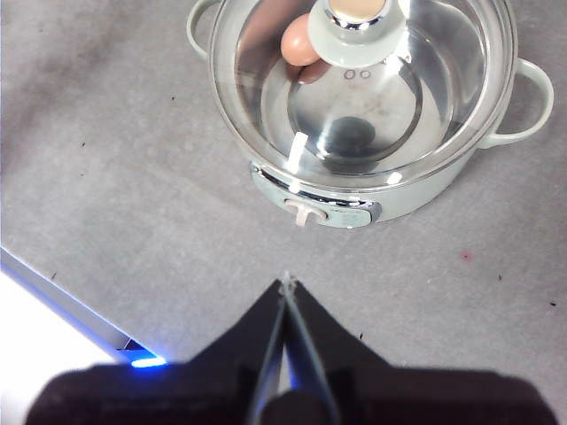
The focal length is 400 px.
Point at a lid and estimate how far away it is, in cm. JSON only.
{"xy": [416, 80], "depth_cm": 41.3}
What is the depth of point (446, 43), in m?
0.366
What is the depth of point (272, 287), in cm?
12.0
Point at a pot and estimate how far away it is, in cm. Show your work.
Location: (416, 191)
Edges: (221, 114), (549, 114)
Span in pixels = 549 - 221 = 328 px
True span ≈ 25.1 cm
Distance from the camera = focal length × true span / span in pixels = 400 × 25.1 / 328 = 30.6 cm
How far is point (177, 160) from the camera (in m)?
0.464
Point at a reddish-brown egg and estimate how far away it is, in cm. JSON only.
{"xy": [297, 40], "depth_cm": 38.4}
